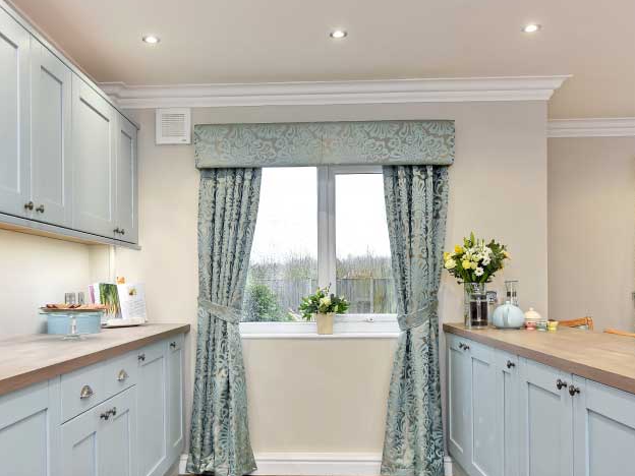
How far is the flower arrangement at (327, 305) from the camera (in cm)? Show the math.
Opposite edges: (298, 309), (348, 302)
Physical size ≈ 33.9 cm
Size in pixels = √((348 − 298)² + (309 − 302)²) = 50 px
Focal length ≈ 490 px
Distance from the camera = focal length × physical size ÷ size in pixels = 490 × 33.9 ÷ 50 = 332.2 cm
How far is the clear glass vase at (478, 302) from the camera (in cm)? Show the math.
Opposite edges: (478, 283), (479, 327)
Physical size ≈ 27.0 cm
Size in pixels = √((479 − 478)² + (327 − 283)²) = 44 px
Distance from the camera = focal length × physical size ÷ size in pixels = 490 × 27.0 ÷ 44 = 300.7 cm
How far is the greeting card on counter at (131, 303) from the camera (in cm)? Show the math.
Opposite edges: (131, 283), (134, 321)
Physical size ≈ 24.1 cm
Size in pixels = √((134 − 131)² + (321 − 283)²) = 38 px
Distance from the camera = focal length × physical size ÷ size in pixels = 490 × 24.1 ÷ 38 = 310.8 cm
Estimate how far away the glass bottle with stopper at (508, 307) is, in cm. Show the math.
Opposite edges: (508, 280), (508, 328)
Physical size ≈ 27.8 cm
Size in pixels = 328 − 280 = 48 px
Distance from the camera = focal length × physical size ÷ size in pixels = 490 × 27.8 ÷ 48 = 283.8 cm
